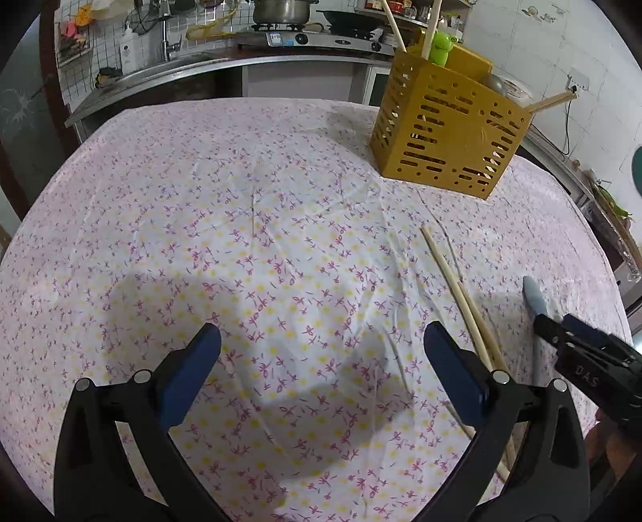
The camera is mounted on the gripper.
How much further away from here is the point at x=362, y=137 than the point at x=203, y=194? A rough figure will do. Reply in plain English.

91 mm more distance.

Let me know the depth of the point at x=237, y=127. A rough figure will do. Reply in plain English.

Maybe 260 mm.

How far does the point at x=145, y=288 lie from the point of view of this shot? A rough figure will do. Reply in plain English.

Approximately 132 mm.

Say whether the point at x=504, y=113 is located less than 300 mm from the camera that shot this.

Yes.

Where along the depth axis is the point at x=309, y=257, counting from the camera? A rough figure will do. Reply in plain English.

Approximately 166 mm.

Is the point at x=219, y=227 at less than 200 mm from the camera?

Yes.

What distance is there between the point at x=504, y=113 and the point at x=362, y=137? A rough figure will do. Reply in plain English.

About 173 mm, straight-line.

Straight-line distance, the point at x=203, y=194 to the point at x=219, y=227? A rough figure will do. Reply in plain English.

They're about 43 mm apart.

